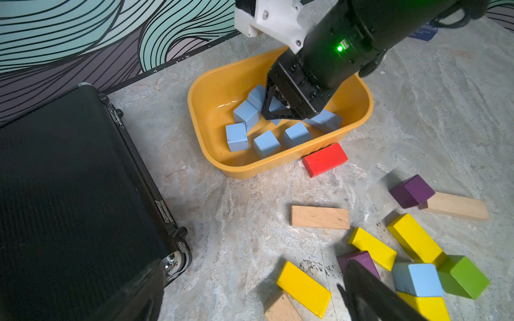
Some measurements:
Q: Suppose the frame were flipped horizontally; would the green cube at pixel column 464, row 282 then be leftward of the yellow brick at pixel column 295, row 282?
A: Yes
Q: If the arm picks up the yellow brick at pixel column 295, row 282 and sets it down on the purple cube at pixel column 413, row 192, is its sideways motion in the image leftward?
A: No
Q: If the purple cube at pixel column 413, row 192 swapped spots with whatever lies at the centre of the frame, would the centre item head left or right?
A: Right
